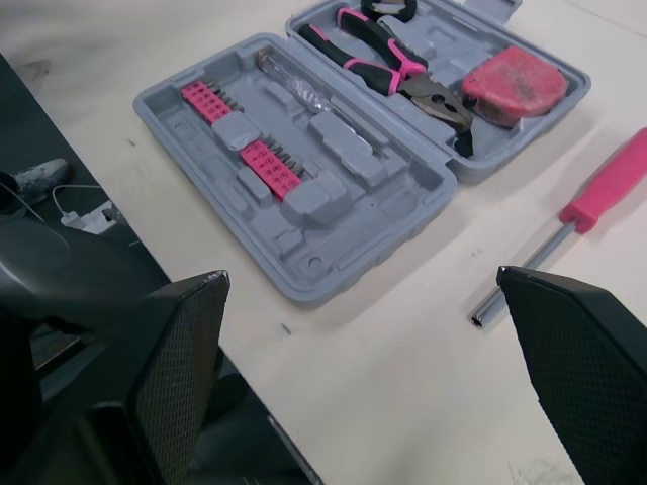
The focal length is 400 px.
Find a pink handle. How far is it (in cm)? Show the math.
Position in the image: (612, 184)
Edge pixels: (600, 171), (625, 196)
Size in the image = √((625 − 600)² + (196 − 171)²) = 35 px
Real size ≈ 2.0 cm
Distance from the camera = focal length × real size / size in the image = 400 × 2.0 / 35 = 22.9 cm
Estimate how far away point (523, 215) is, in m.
0.24
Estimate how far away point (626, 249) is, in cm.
22.2
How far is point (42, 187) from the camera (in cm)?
112.8
